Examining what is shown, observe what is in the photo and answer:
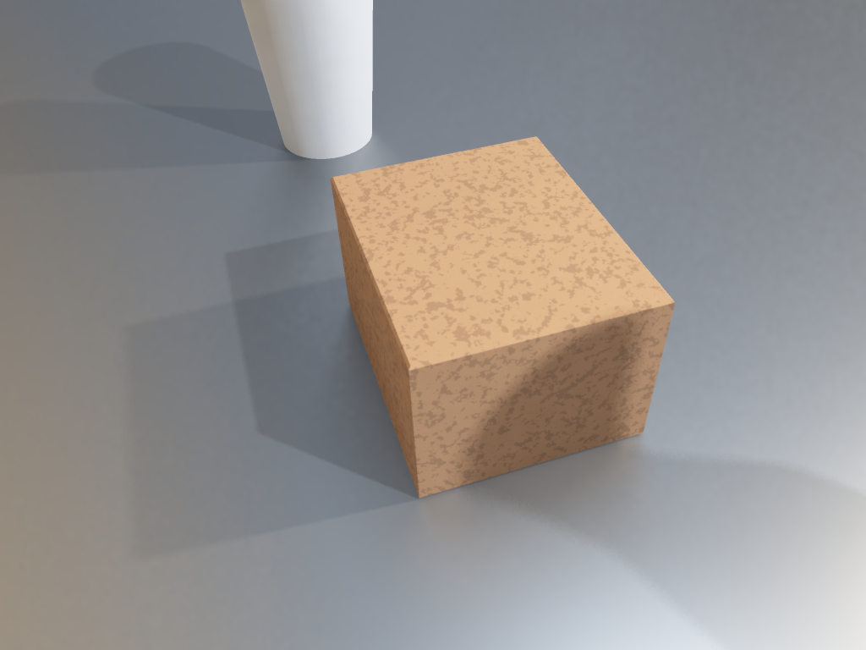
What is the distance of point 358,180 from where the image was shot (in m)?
0.267

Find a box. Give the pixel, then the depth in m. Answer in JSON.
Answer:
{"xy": [496, 311], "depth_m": 0.216}

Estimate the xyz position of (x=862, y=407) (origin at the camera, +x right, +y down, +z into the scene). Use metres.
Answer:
(0.148, 0.028, 0.263)

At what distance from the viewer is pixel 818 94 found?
0.425 metres

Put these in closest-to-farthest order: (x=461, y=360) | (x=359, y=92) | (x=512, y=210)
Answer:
(x=461, y=360) < (x=512, y=210) < (x=359, y=92)

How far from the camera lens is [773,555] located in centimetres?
22.4

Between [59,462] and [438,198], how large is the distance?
156 mm

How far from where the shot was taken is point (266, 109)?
0.435 metres

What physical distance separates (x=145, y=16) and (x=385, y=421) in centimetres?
41.9

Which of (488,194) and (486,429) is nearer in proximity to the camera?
(486,429)

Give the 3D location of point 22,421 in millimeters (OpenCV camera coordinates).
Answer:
(-146, 35, 272)

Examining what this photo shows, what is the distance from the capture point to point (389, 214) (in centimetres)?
25.2

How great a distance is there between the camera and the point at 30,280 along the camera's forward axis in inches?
13.00

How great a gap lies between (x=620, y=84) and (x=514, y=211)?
0.232 metres

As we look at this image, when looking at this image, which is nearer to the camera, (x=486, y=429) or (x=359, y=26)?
(x=486, y=429)

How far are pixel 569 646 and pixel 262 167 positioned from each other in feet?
0.912

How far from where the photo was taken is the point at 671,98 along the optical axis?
428 mm

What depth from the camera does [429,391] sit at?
21.0 centimetres
